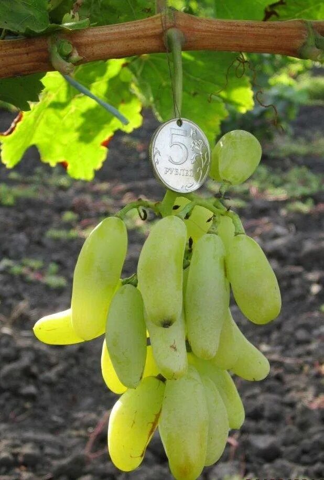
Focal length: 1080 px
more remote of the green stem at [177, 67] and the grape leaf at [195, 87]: The grape leaf
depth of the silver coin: 35.7 centimeters
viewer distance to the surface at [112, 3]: 44.9 centimeters
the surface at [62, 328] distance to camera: 37.8 centimeters
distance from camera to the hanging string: 37.9 centimeters
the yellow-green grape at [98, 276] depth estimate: 35.0 centimeters
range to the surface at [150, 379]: 36.4 centimeters
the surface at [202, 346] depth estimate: 33.7 centimeters
